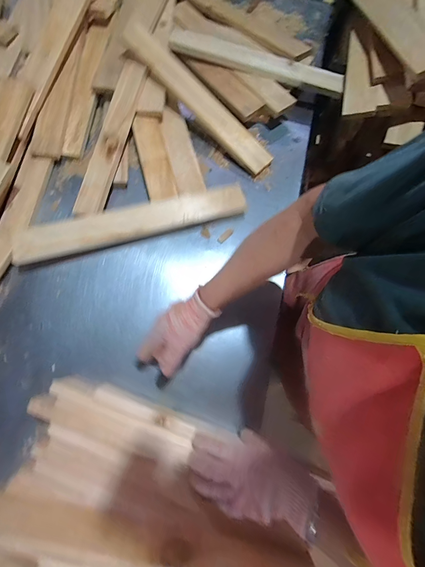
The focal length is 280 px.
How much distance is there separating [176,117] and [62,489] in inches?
33.45

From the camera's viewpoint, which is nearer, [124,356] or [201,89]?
[124,356]

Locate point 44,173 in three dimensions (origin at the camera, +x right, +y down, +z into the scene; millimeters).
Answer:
(-427, -282, 659)

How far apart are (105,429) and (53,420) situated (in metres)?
0.091

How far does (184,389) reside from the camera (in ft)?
1.874

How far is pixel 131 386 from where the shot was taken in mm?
559

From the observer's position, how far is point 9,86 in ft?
2.033

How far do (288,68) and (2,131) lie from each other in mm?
759

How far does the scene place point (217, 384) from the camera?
583 millimetres

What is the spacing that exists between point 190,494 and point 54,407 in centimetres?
26.3

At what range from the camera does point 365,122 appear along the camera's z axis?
0.697 metres

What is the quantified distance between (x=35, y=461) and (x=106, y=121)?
0.732 metres

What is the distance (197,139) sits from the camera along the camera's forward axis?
2.406 feet

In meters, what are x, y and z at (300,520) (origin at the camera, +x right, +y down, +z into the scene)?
(0.117, 0.316, 0.411)

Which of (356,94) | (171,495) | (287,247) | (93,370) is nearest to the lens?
(287,247)

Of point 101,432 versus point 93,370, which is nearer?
point 101,432

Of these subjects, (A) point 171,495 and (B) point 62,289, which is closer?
(A) point 171,495

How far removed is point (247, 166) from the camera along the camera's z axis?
2.320 ft

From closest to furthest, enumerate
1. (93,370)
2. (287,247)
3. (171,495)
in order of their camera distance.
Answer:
(287,247), (171,495), (93,370)

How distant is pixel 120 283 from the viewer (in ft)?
1.992

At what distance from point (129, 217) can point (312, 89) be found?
630 millimetres

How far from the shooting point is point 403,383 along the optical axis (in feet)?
0.706

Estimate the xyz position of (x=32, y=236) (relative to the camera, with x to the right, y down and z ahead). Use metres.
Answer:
(-0.381, -0.101, 0.558)
